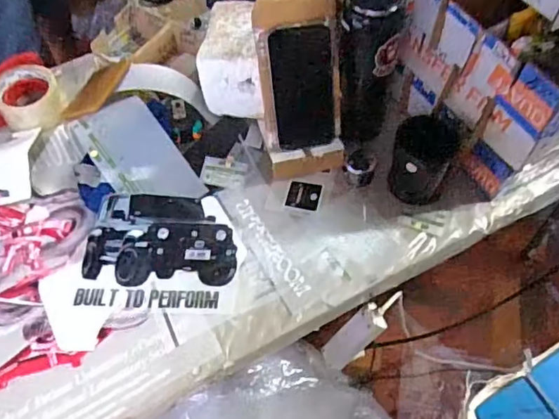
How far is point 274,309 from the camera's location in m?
0.67

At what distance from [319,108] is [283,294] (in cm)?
25.4

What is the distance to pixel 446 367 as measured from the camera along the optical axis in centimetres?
139.2

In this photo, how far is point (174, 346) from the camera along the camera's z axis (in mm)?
644

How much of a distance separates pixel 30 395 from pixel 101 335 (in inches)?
3.95

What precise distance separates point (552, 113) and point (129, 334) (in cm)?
55.9

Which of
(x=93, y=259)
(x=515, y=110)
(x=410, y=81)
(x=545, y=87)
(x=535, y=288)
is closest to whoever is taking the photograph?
(x=545, y=87)

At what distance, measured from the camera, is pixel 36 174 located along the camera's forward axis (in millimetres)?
802

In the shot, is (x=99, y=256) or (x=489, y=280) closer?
(x=99, y=256)

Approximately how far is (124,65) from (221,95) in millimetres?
171

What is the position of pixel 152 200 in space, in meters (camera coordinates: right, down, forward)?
(-0.182, -0.014, 0.753)

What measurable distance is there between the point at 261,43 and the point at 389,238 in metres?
0.31

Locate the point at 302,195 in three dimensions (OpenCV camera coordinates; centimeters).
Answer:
(3.3, -2.1, 76.2)

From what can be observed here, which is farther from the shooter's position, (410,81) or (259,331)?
(410,81)

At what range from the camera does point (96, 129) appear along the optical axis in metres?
0.74

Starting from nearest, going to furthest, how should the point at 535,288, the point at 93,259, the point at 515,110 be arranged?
the point at 515,110 < the point at 93,259 < the point at 535,288

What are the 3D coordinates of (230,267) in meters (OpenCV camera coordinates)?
(-0.066, 0.078, 0.706)

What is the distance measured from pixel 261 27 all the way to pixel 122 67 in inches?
11.59

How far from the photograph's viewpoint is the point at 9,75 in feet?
2.81

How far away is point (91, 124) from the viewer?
2.456 feet

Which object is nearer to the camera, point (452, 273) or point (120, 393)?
point (120, 393)

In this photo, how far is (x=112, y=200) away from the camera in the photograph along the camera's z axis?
75.1 cm

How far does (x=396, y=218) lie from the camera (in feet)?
2.41
